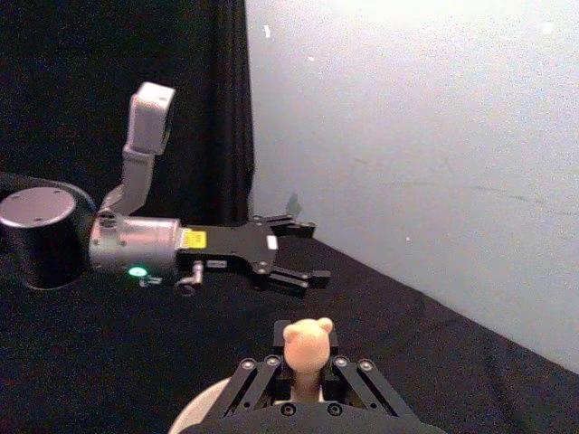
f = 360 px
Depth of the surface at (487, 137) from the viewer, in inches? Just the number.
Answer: 17.5
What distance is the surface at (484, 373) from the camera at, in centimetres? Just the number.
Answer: 37.9
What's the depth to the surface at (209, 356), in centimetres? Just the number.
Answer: 39.1
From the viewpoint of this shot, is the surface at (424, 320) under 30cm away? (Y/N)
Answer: N.
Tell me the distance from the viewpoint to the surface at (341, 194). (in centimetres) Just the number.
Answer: 69.7
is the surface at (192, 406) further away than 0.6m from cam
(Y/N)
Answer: N.
